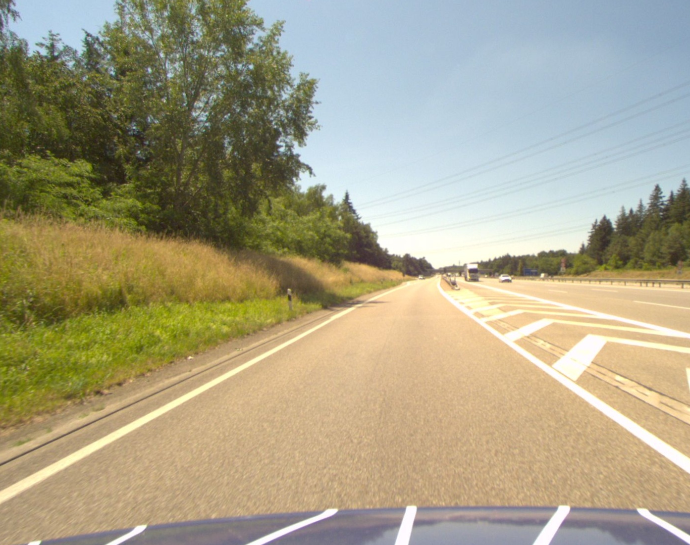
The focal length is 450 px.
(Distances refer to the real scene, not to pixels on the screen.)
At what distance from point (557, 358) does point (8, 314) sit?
32.4ft

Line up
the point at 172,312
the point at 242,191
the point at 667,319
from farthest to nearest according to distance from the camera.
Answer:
1. the point at 242,191
2. the point at 667,319
3. the point at 172,312

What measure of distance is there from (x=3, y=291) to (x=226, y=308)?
7.18m

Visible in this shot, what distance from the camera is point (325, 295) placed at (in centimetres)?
2896

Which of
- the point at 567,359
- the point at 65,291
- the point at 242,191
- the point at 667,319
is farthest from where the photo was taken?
the point at 242,191

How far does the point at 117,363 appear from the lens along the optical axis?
8295 mm

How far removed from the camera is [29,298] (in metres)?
8.84

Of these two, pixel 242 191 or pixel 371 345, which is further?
pixel 242 191

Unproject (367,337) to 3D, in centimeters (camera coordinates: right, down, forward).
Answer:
(72, 178, 1223)

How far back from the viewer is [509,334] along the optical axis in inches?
498

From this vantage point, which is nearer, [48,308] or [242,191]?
[48,308]

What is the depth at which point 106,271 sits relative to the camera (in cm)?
1211

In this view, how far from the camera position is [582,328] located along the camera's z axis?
43.4 feet

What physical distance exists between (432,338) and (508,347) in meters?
2.74

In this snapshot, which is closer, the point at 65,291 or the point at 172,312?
the point at 65,291

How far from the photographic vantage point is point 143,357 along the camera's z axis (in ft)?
29.4

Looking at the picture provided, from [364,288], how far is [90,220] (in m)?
23.5

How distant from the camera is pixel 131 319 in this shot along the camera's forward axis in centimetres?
1087

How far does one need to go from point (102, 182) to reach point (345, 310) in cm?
2231

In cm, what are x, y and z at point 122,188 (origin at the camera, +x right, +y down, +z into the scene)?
(-1528, -587, 3494)

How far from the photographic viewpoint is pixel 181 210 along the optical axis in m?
29.2

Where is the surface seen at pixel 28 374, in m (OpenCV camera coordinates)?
(-4.35, 1.45, 7.10)

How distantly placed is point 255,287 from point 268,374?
11565 millimetres
